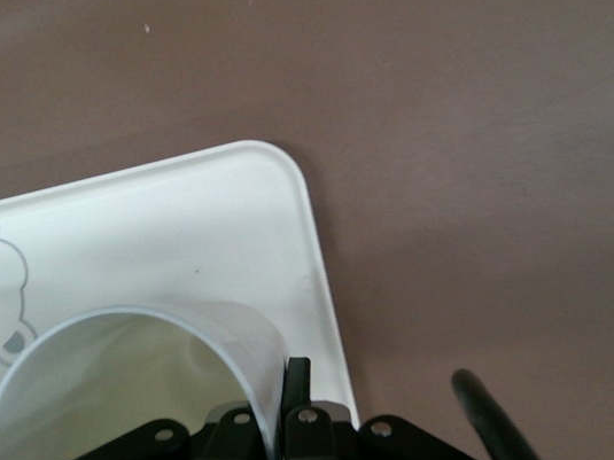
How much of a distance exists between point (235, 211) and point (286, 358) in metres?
0.095

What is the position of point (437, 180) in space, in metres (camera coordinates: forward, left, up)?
(0.254, -0.075, 0.029)

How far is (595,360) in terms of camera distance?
0.828 feet

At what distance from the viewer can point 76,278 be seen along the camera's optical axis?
0.911 feet

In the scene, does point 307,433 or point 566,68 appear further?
point 566,68

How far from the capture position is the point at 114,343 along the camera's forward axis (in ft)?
0.599

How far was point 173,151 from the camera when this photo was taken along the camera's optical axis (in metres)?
0.268

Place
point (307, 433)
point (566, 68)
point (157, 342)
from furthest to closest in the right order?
1. point (566, 68)
2. point (157, 342)
3. point (307, 433)

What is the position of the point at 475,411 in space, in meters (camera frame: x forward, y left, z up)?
(0.134, -0.051, -0.055)

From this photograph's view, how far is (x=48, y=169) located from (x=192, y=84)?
10.5cm

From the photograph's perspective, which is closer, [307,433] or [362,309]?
[307,433]

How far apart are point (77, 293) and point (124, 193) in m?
0.070

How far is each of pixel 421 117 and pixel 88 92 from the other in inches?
7.91

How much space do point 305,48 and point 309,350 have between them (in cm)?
17.7

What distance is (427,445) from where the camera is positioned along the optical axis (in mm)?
104

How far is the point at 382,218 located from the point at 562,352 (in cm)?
12.9

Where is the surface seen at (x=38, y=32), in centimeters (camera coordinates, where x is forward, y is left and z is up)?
(27.0, 16.5, 12.1)

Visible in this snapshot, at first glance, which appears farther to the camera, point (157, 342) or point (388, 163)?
point (388, 163)

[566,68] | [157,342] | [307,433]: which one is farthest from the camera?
[566,68]

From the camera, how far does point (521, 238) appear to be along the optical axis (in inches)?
9.91

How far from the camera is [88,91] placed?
27.0 centimetres

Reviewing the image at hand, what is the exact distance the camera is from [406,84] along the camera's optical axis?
252 millimetres

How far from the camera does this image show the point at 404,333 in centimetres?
26.2
